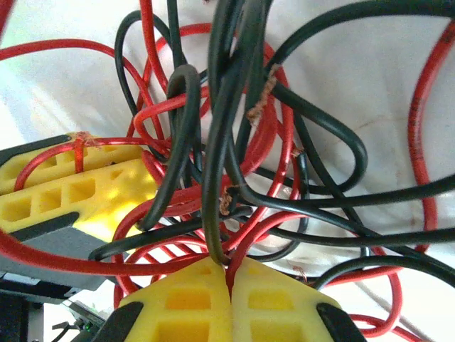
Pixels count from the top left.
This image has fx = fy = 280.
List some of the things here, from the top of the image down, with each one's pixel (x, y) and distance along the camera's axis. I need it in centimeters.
1. brown twine: [253, 115], 7.3 cm
2. brown twine: [296, 151], 9.3 cm

